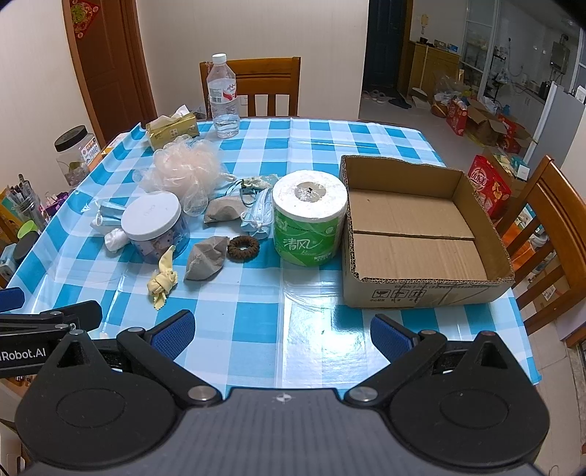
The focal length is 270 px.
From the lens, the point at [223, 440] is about 4.1 centimeters away.
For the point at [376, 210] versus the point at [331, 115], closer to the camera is the point at [376, 210].
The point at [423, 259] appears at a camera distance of 38.4 centimeters.
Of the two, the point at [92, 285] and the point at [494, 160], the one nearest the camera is the point at [92, 285].
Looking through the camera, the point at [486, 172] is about 142.0 centimeters away.
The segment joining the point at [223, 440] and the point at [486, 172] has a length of 204.3 centimeters.
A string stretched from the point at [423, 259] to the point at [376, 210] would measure 12.0 centimeters.
